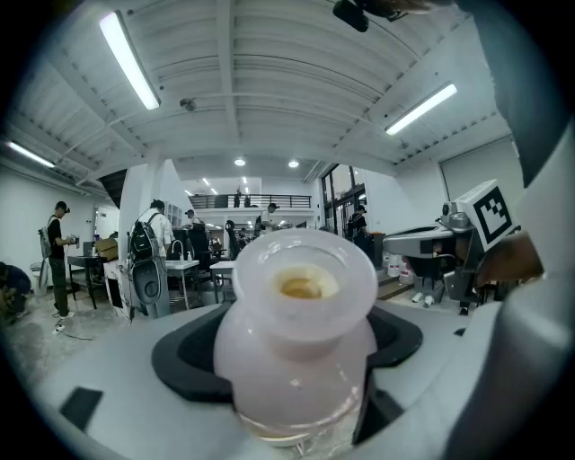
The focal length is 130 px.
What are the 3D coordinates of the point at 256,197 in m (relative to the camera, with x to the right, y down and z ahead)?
(-1.839, -1.895, 7.150)

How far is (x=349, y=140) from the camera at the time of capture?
2005 mm

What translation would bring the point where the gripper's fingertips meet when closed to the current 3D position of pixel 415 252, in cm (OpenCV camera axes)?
(15.5, -2.7, 2.8)

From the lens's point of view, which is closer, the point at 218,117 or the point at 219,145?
the point at 218,117

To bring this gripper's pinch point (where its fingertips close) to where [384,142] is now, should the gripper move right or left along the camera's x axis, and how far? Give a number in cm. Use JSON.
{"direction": "right", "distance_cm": 183.6}

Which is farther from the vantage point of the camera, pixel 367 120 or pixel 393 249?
pixel 367 120

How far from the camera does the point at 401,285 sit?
2.013m

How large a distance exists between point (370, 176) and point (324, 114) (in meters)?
2.932

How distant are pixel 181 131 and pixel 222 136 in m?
0.712

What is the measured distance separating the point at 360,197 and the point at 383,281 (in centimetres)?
352.2

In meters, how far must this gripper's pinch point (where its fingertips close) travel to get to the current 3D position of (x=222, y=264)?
1.887

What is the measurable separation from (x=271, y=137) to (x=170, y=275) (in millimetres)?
2665

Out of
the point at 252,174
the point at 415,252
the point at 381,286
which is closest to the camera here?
the point at 415,252

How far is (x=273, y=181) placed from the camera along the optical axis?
7350 millimetres

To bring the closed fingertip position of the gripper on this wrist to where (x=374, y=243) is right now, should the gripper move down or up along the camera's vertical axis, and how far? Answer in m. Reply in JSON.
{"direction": "down", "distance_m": 0.238}

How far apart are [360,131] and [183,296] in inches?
149.15

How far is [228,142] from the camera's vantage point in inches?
74.70

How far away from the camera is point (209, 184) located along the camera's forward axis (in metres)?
6.905

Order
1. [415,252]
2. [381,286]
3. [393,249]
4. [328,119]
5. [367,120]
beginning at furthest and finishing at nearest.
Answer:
[381,286], [328,119], [367,120], [393,249], [415,252]

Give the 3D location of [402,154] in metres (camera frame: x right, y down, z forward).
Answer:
(2.544, -1.760, 2.280)

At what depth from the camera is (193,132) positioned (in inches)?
64.86

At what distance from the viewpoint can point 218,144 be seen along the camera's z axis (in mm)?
1859

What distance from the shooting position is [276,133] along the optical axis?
1.995 m

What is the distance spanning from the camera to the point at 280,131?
1955 mm

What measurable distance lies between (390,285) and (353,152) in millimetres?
2755

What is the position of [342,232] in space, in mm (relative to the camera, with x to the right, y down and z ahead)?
(2355, 19, 5840)

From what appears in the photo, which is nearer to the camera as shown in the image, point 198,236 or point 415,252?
point 415,252
